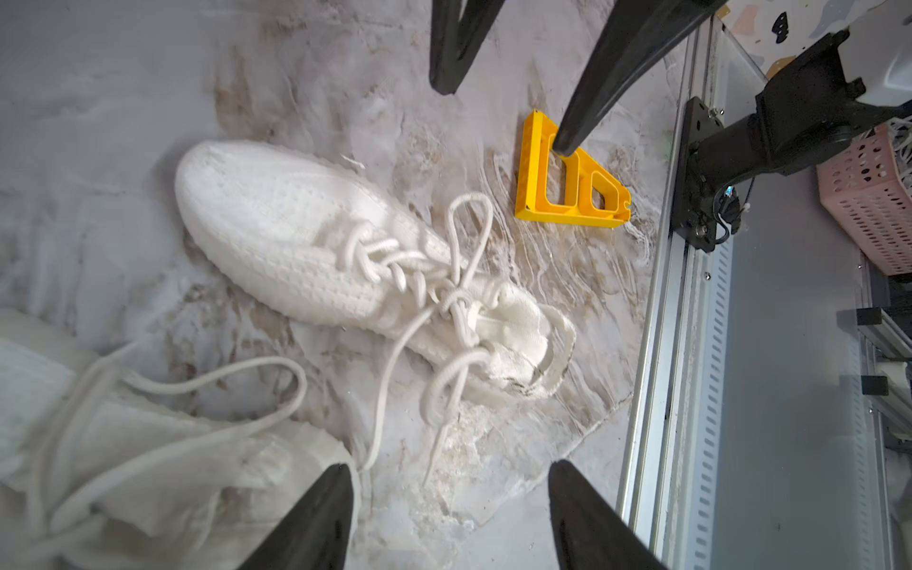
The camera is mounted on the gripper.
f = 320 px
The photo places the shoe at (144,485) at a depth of 115 mm.
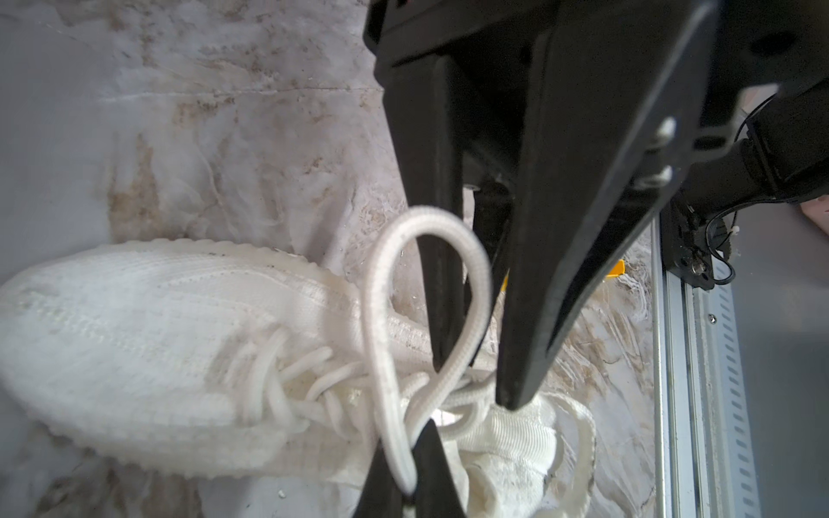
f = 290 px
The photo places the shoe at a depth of 95 mm.
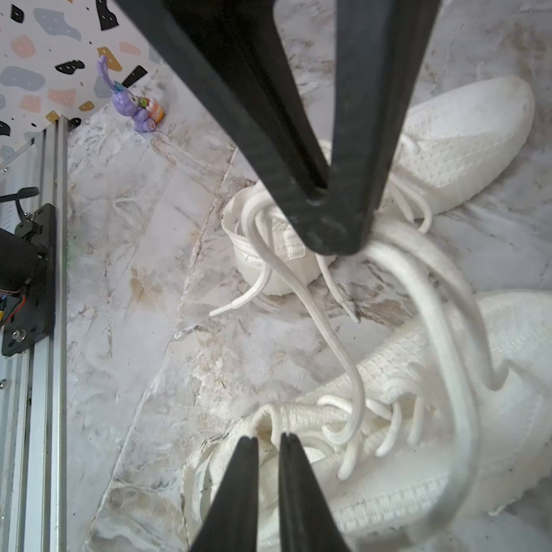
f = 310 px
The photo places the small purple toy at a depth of 398 mm.
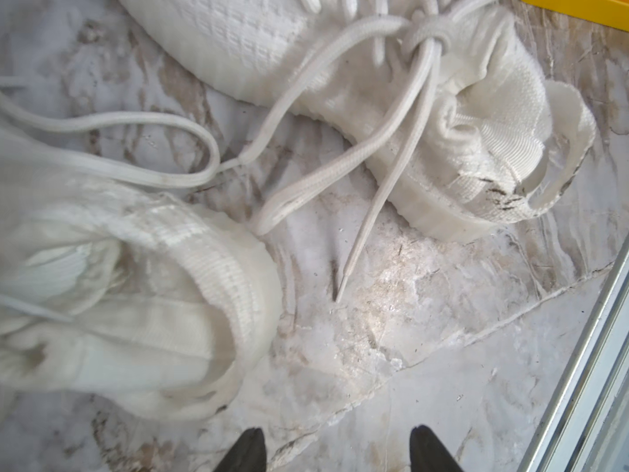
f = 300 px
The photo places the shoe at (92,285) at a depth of 84 mm.
